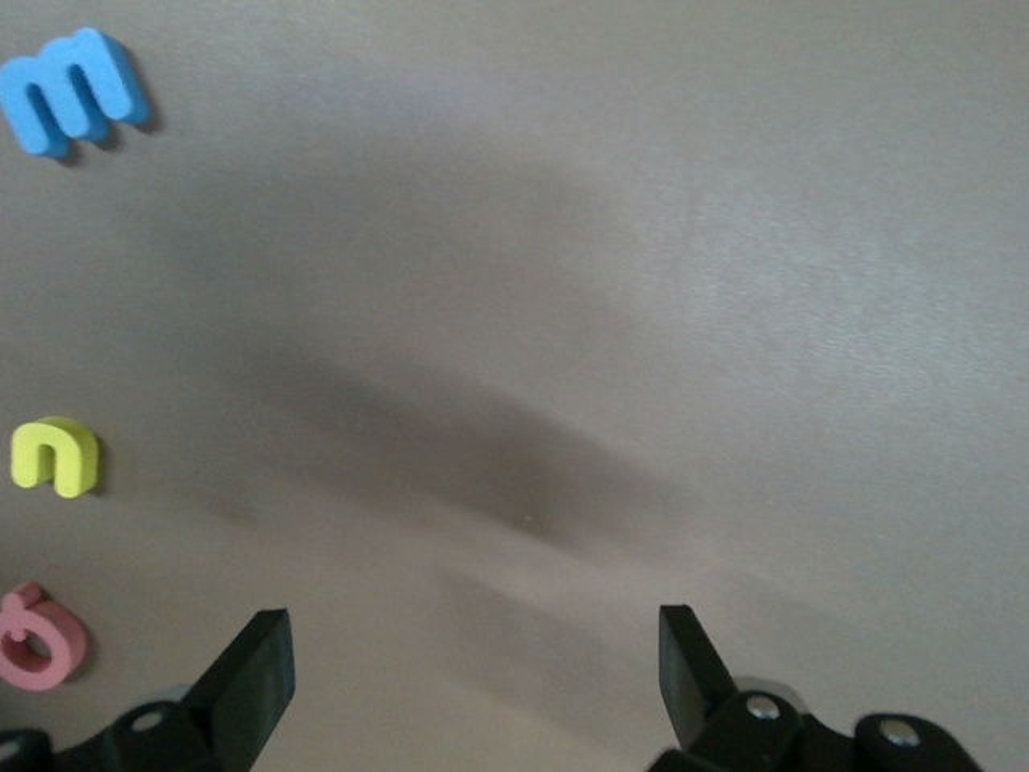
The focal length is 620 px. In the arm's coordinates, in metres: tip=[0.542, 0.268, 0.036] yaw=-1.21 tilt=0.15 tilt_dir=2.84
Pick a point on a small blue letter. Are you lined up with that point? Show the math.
Small blue letter: at (58, 92)
Going straight down, the gripper lands at: (494, 544)
Gap right in the image ≈ -0.118 m
Gap up in the image ≈ 0.138 m
Image right, in the arm's axes = (cos(yaw), sin(yaw)) = (cos(-1.21), sin(-1.21)) = (0.353, -0.936)
Image up, in the arm's axes = (-sin(yaw), cos(yaw)) = (0.936, 0.353)
Move = gap right × image right + gap up × image up = -0.118 × (0.353, -0.936) + 0.138 × (0.936, 0.353) = (0.088, 0.159) m
Target = tip + move = (0.542, 0.268) + (0.088, 0.159) = (0.630, 0.427) m
Length of the move = √(0.088² + 0.159²) = 0.182 m
Lined up (within 0.02 m)? 0.182 ≥ 0.02, so no
